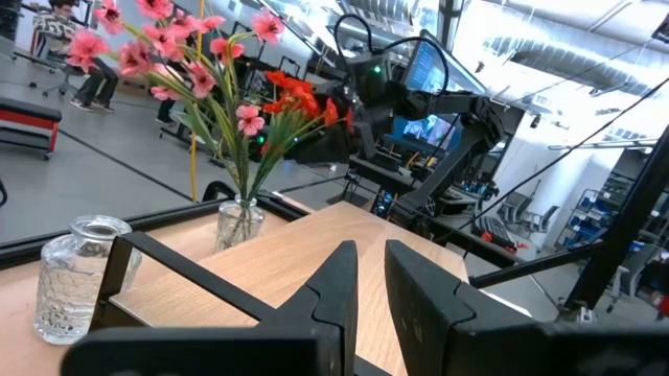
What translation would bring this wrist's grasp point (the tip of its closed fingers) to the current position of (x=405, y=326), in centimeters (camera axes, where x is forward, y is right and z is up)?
(-2.6, 0.7, -1.5)

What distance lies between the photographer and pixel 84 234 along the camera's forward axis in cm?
27.6

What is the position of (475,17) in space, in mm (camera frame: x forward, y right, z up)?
(3733, 1534, 1938)

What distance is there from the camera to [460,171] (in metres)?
0.75

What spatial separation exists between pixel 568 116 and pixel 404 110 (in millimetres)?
4261

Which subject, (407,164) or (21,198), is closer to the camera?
(407,164)

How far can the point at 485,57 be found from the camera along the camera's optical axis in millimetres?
3902

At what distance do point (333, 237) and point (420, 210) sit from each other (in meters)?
0.42

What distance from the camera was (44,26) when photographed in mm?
3671

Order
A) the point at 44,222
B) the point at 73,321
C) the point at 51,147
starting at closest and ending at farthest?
the point at 73,321, the point at 44,222, the point at 51,147

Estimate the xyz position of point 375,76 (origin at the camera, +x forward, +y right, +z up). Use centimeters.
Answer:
(54.4, 6.2, 18.4)

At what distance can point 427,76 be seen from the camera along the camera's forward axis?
1.32 metres

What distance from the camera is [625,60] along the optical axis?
3462mm

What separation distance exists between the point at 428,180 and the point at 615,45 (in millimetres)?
4077

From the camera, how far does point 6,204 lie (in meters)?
1.84

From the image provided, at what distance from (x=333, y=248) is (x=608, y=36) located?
449.3 cm

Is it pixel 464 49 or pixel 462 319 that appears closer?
pixel 462 319

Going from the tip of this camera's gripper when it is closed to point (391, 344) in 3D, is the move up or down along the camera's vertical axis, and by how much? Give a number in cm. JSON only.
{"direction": "down", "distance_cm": 7.6}

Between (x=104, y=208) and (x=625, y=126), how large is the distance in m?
5.19

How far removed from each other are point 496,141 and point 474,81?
3.332 feet

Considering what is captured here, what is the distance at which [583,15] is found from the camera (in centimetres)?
339.1

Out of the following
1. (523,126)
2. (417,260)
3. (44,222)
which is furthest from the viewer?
(523,126)

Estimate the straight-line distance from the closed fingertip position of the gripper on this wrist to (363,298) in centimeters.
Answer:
15.9

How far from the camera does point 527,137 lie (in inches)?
161.24

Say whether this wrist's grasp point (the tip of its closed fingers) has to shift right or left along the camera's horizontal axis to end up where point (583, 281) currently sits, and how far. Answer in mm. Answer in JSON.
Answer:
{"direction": "right", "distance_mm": 466}

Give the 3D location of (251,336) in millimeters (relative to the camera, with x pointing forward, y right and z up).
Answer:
(35, -9, -15)

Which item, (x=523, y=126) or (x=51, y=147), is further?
(x=523, y=126)
